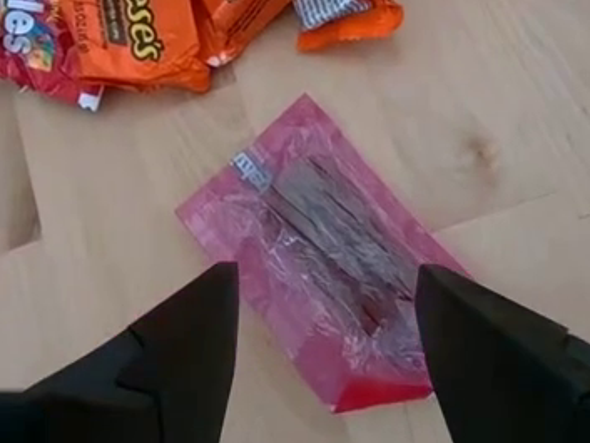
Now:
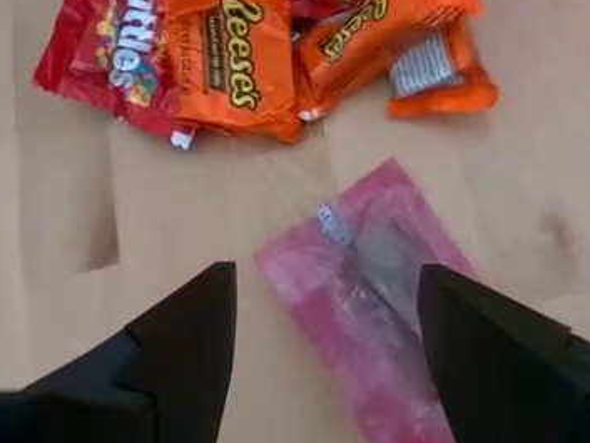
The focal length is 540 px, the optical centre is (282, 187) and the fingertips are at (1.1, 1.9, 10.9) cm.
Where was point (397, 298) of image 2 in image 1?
[322, 237]
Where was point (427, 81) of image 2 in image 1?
[331, 9]
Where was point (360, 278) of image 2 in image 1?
[284, 221]
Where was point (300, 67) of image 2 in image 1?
[201, 11]
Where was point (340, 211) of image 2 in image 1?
[258, 156]
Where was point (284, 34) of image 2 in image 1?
out of view
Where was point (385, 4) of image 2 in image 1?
out of view
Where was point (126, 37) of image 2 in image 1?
out of view
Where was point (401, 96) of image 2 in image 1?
[309, 29]
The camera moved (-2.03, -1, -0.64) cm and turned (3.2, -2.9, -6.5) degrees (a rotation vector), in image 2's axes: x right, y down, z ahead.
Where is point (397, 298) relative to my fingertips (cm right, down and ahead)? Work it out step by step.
Match in image 1: (322, 237)
Lens distortion: small
Corrected for the turn = (322, 237) rotated by (-3.2, 2.9, 6.5) degrees = (342, 274)
Disparity in x = 342 − 397 = -55 px
Pixels from centre = 342 − 282 = 60 px
Depth = (focal length × move right − pixels from centre × move ahead) ÷ disparity = (540 × (-2.03) − 60 × (-0.64)) ÷ (-55) = (-1096.2 − (-38.4)) ÷ (-55) = -1057.8 ÷ (-55) = 19.2 cm
Right of the camera = (x − centre x) × depth ÷ focal length = (397 − 282) × 19.2 ÷ 540 = 4.1 cm
Down from the camera = (y − centre y) × depth ÷ focal length = (298 − 187) × 19.2 ÷ 540 = 3.9 cm
Offset = (right, down, depth) − fingertips = (4.1, 3.9, 19.2) − (1.1, 1.9, 10.9) = (3.0, 2.0, 8.3) cm
Between the fingers? no
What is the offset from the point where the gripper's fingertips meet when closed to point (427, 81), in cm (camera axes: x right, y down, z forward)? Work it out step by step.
Match in image 1: (331, 9)
Lens distortion: small
Corrected for the turn = (331, 9) rotated by (-3.2, 2.9, 6.5) degrees = (376, 49)
Disparity in x = 376 − 427 = -51 px
Pixels from centre = 376 − 282 = 94 px
Depth = (focal length × move right − pixels from centre × move ahead) ÷ disparity = (540 × (-2.03) − 94 × (-0.64)) ÷ (-51) = (-1096.2 − (-60.16)) ÷ (-51) = -1036.04 ÷ (-51) = 20.3 cm
Right of the camera = (x − centre x) × depth ÷ focal length = (427 − 282) × 20.3 ÷ 540 = 5.5 cm
Down from the camera = (y − centre y) × depth ÷ focal length = (81 − 187) × 20.3 ÷ 540 = -4.0 cm
Offset = (right, down, depth) − fingertips = (5.5, -4.0, 20.3) − (1.1, 1.9, 10.9) = (4.4, -5.9, 9.4) cm
Between the fingers? no
